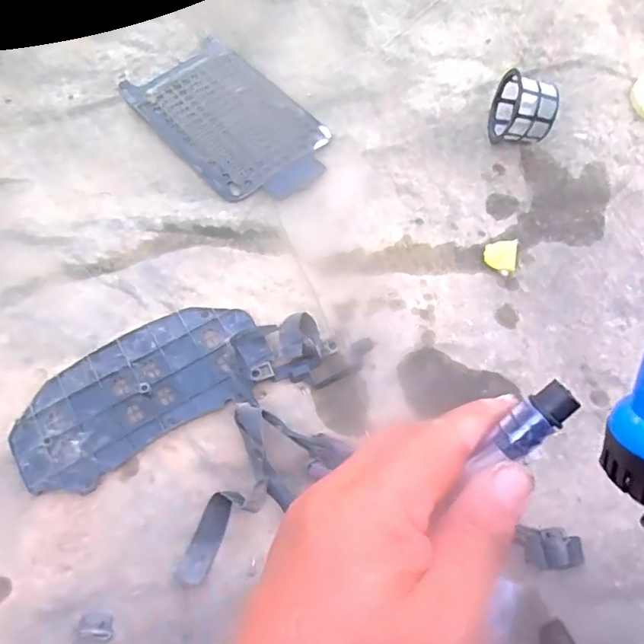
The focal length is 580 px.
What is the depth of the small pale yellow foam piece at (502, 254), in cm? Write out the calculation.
Edge pixels: (482, 256), (517, 256)
Actual span ≈ 5.2 cm
Span in pixels = 517 - 482 = 35 px
Distance from the camera = focal length · actual span / span in pixels = 580 · 5.2 / 35 = 86.2 cm
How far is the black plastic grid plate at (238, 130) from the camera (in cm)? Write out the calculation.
Edge pixels: (119, 84), (323, 171)
Actual span ≈ 38.6 cm
Span in pixels = √((323 - 119)² + (171 - 84)²) = 222 px
Distance from the camera = focal length · actual span / span in pixels = 580 · 38.6 / 222 = 100.8 cm
